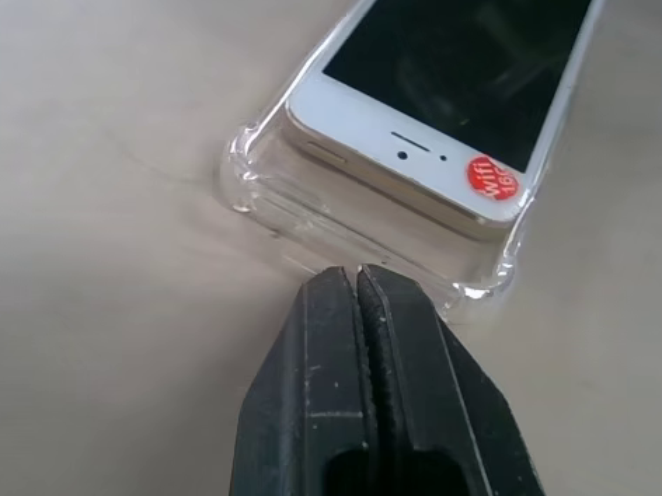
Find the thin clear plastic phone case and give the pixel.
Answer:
(274, 201)

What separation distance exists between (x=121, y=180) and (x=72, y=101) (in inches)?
0.86

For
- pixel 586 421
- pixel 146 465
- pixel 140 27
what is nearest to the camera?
pixel 146 465

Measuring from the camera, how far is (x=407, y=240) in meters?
0.111

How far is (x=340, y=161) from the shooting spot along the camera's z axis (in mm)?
113

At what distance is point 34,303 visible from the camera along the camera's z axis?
8.8 centimetres

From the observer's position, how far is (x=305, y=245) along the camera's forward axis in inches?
4.17

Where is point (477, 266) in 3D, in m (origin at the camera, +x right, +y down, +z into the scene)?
(0.029, 0.004, 0.111)

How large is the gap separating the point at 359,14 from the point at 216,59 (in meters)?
0.035

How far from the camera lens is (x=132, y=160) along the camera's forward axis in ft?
0.350

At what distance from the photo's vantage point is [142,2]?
13.1 centimetres

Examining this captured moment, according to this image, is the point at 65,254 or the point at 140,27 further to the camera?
the point at 140,27

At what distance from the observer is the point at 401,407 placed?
0.199 ft

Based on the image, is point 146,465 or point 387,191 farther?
point 387,191

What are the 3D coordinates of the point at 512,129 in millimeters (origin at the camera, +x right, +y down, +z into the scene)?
(39, -26, 122)

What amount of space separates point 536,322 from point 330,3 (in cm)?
9.6

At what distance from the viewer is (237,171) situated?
0.110 metres

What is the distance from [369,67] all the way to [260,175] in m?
0.036
